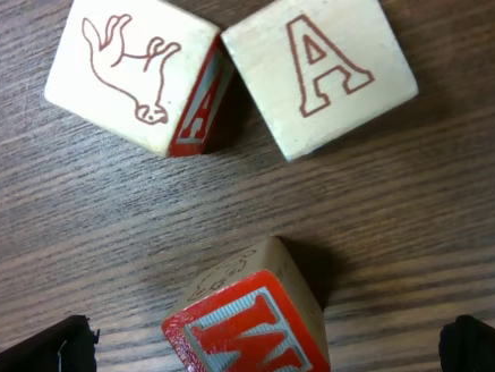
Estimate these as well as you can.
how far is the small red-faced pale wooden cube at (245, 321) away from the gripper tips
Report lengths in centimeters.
Estimated at 1.7 cm.

